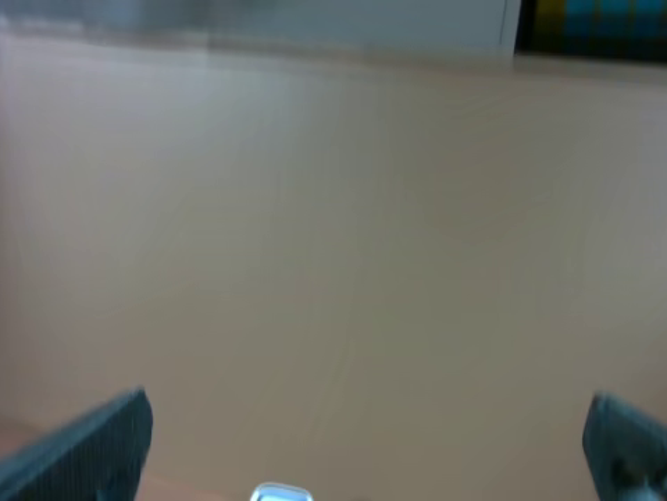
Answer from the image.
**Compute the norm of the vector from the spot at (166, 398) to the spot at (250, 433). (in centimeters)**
Roughly 17.0 cm.

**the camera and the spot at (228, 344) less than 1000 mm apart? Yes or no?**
yes

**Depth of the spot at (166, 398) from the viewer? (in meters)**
0.812 m.

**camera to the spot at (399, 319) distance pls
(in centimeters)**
Roughly 68.9 cm.

